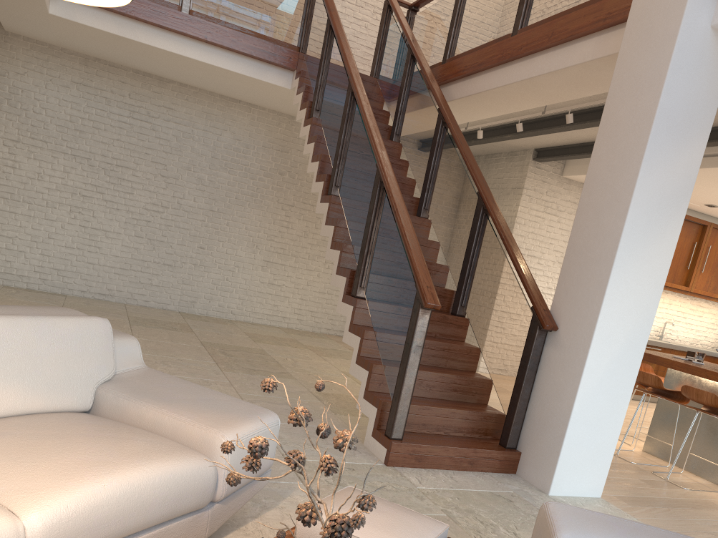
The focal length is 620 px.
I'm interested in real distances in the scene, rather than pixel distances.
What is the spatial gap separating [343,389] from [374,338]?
144cm

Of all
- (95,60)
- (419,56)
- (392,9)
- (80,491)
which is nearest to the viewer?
(80,491)

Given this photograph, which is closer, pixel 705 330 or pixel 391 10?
pixel 391 10

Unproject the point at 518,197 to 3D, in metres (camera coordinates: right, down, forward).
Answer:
(2.13, -0.92, 8.63)

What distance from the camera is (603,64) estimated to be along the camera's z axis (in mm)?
4718

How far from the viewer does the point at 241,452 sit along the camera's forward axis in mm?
2314

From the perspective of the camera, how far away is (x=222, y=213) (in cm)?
868

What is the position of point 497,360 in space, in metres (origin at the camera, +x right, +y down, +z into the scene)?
(1.01, 0.66, 4.48)

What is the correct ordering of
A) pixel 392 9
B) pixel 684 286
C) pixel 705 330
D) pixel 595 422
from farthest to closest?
pixel 705 330, pixel 684 286, pixel 392 9, pixel 595 422

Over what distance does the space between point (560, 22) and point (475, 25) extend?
59.4 inches

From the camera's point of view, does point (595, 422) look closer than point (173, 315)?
Yes

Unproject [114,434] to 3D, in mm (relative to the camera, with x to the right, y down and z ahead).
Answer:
(-872, 585, 2158)

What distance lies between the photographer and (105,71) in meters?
8.04

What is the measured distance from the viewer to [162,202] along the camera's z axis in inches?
330

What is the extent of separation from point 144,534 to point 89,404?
0.75m

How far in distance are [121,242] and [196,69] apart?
2347 millimetres

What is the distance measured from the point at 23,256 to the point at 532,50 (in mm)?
6227

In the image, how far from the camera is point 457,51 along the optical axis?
665 centimetres

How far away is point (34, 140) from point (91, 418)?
254 inches

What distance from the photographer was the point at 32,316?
2.37 meters

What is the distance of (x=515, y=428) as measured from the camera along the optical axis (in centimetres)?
413

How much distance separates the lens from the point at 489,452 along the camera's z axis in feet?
13.1
